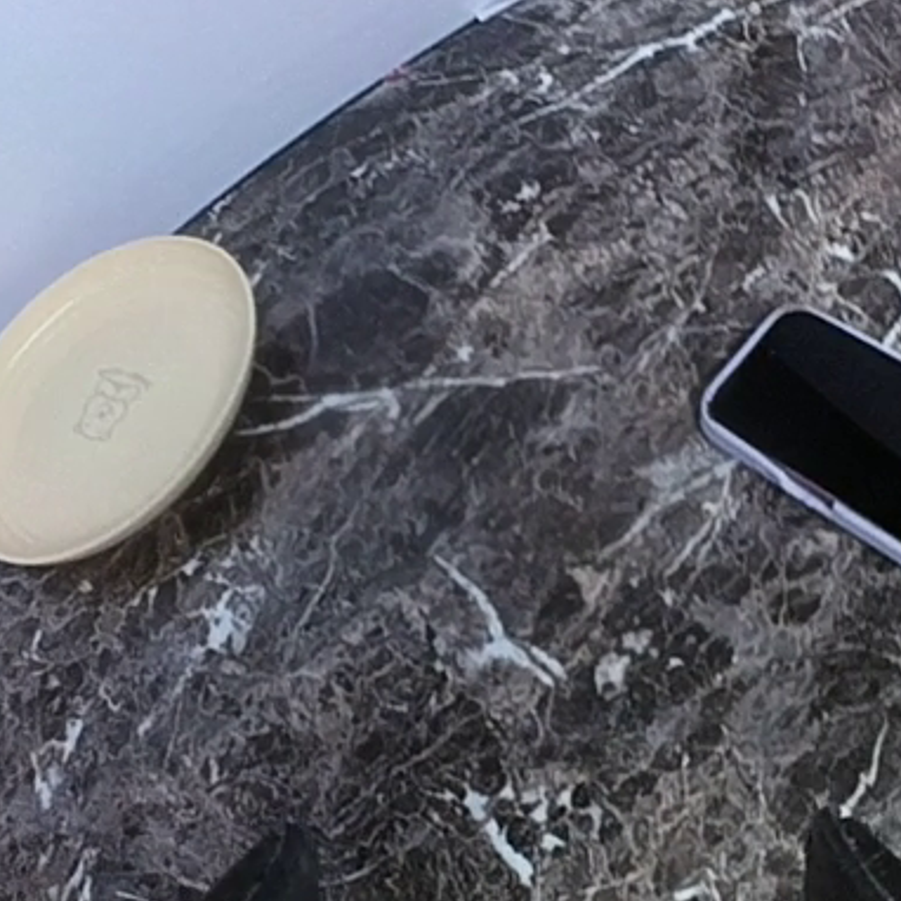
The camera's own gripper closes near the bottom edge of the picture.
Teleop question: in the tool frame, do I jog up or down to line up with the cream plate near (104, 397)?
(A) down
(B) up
(A)
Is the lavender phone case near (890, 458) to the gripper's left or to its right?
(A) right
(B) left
(A)
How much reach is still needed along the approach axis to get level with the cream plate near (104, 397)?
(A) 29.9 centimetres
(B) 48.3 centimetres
(A)
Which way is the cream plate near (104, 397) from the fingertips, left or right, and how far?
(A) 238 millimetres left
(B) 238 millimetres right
(A)
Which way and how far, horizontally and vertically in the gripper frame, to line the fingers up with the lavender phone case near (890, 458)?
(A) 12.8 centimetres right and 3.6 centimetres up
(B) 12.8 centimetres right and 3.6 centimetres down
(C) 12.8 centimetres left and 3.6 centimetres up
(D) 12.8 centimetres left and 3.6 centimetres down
(B)
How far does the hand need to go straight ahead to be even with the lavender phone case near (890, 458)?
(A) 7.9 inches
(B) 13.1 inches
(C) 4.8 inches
(A)
